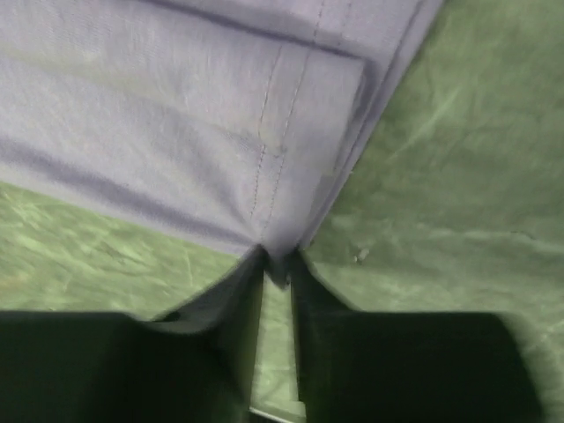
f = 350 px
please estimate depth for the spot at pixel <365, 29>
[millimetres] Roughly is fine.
81 mm
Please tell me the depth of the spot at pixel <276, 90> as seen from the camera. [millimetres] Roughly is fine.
83 mm
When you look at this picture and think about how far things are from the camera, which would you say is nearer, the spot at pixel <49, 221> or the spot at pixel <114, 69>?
the spot at pixel <114, 69>
